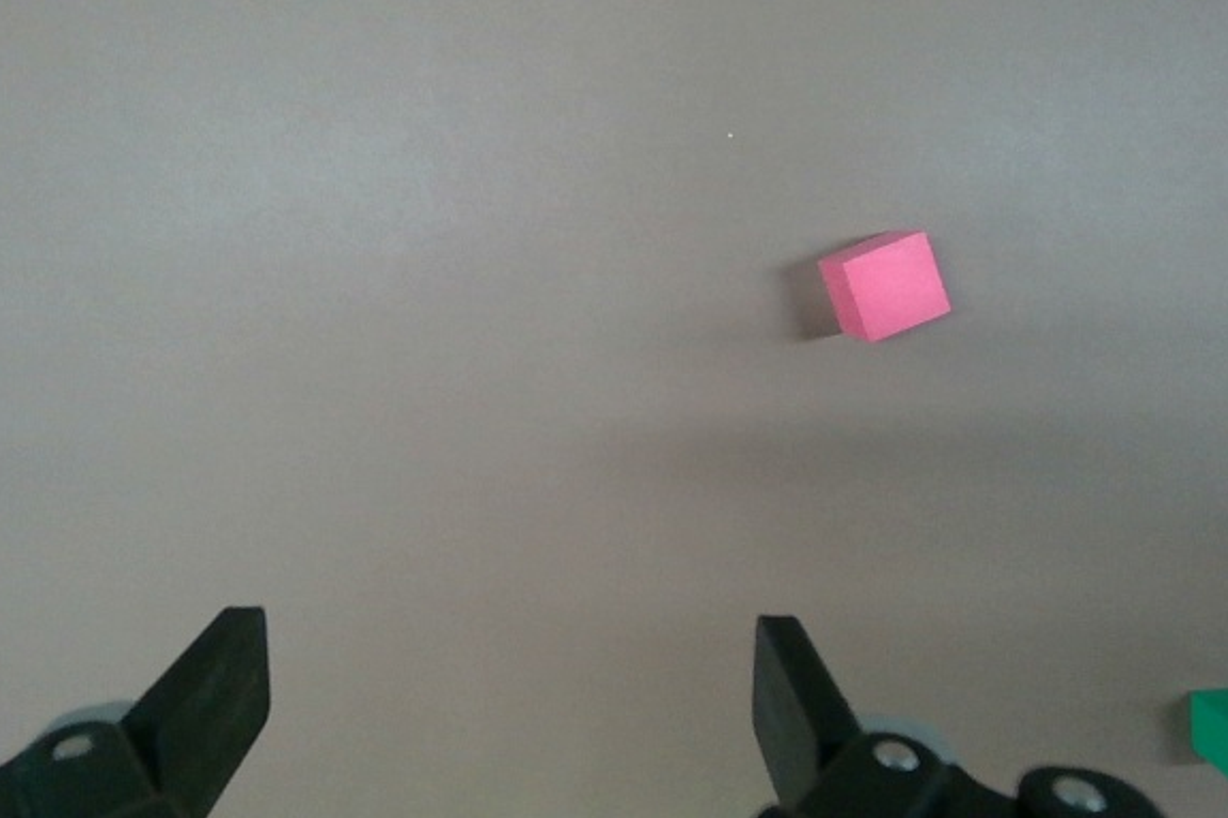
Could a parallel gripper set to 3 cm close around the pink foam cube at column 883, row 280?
No
